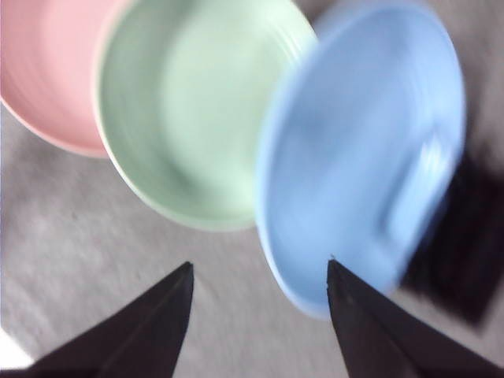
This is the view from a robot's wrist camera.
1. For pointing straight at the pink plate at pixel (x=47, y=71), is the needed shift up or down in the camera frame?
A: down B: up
B
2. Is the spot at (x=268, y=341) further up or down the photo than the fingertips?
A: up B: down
B
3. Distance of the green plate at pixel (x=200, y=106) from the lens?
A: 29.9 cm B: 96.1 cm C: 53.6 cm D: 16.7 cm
A
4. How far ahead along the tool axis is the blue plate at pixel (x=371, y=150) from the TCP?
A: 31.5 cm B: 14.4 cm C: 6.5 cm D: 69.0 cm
B
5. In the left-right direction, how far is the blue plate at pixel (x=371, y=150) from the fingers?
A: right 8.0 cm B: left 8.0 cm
A
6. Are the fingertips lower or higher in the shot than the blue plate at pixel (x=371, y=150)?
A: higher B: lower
B
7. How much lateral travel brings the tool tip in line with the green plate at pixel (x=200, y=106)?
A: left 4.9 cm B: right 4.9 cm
A
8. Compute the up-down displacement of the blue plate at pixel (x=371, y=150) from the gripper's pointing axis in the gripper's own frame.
Up 0.5 cm
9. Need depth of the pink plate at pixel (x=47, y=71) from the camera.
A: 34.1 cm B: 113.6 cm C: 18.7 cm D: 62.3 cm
A
